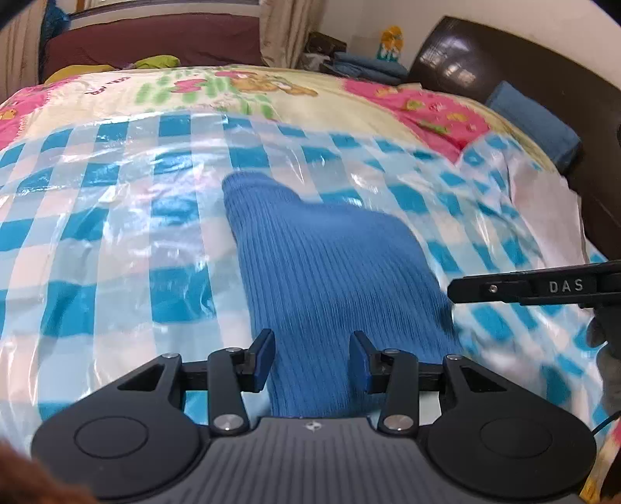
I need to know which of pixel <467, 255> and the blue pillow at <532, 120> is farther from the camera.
blue pillow at <532, 120>

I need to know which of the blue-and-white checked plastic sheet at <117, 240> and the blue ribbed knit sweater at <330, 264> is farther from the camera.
blue-and-white checked plastic sheet

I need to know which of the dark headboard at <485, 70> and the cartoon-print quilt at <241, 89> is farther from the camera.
dark headboard

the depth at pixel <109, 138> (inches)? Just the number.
12.9

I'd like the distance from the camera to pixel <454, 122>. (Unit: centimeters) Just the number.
72.3

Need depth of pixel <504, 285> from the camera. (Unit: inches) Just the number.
6.1

